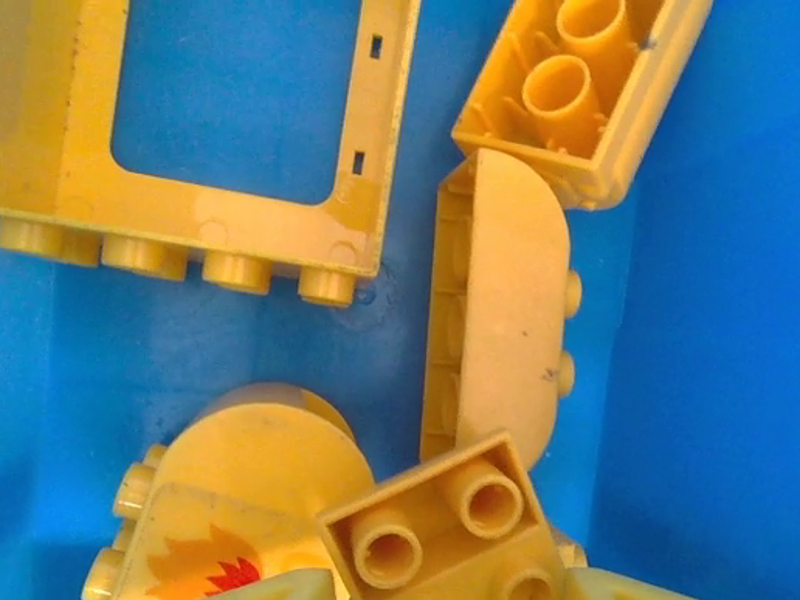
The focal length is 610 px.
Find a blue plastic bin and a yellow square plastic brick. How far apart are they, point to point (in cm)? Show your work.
Blue plastic bin: pixel (751, 479), depth ~ 10.4 cm
Yellow square plastic brick: pixel (572, 92), depth ~ 11.8 cm
Gap in the image plane ~ 7.8 cm
Depth gap = 11.8 - 10.4 = 1.4 cm
Distance = sqrt(gap in the image plane**2 + depth gap**2) = sqrt(7.8**2 + 1.4**2) = 7.9 cm
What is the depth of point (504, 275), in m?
0.110
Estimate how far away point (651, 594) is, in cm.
7.9
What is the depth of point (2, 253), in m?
0.117
